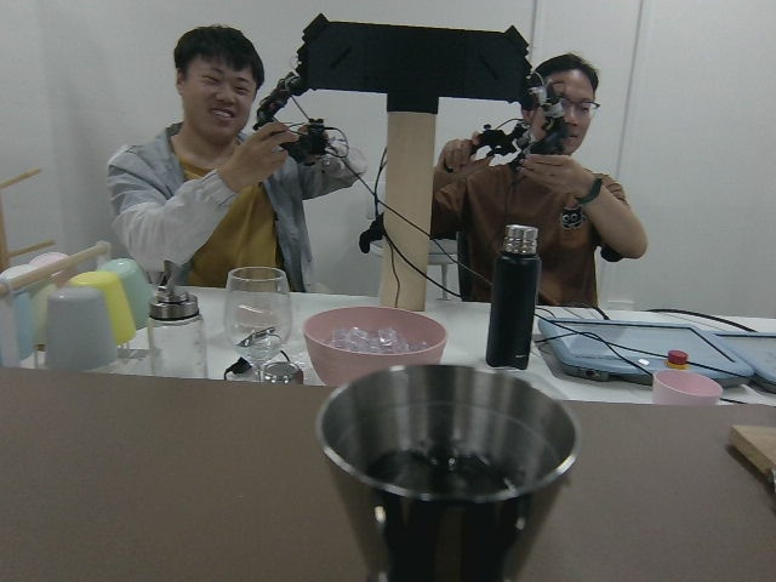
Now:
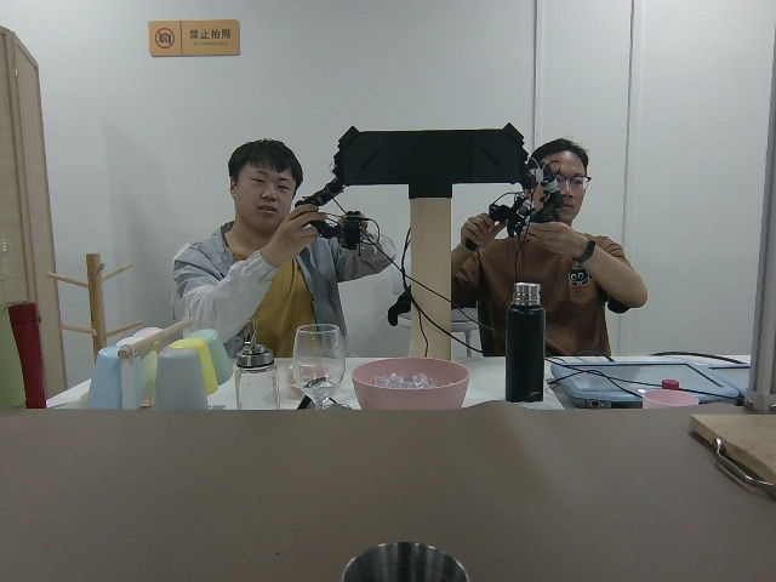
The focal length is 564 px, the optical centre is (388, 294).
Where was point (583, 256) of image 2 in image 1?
[587, 197]
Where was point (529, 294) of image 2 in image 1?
[523, 240]
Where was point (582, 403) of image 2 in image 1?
[574, 371]
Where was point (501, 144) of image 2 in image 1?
[501, 52]
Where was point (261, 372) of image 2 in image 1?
[181, 326]
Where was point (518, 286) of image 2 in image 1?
[511, 229]
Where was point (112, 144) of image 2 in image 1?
[50, 22]
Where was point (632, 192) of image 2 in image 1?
[633, 122]
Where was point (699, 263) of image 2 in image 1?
[692, 206]
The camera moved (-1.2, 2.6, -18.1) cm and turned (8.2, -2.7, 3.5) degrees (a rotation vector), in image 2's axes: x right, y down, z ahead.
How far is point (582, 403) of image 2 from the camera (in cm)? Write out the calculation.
Match in image 1: (574, 371)
Lens distortion: small
Corrected for the turn = (574, 371) rotated by (-8.2, 2.7, -3.5) degrees = (617, 444)
Shift in y = 444 - 403 = 41 px
Pixels from centre = 444 - 294 = 150 px
Depth = (focal length * move down - pixels from centre * move ahead) / shift = (564 * 2.6 - 150 * (-18.1)) / 41 = (1466.4 - (-2715)) / 41 = 4181.4 / 41 = 102.0 cm
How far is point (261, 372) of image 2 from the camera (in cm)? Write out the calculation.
Match in image 1: (181, 326)
Lens distortion: small
Corrected for the turn = (181, 326) rotated by (-8.2, 2.7, -3.5) degrees = (212, 419)
Shift in x = 212 - 261 = -49 px
Pixels from centre = 212 - 388 = -176 px
Depth = (focal length * move right - pixels from centre * move ahead) / shift = (564 * (-1.2) - (-176) * (-18.1)) / (-49) = (-676.8 - 3185.6) / (-49) = -3862.4 / (-49) = 78.8 cm
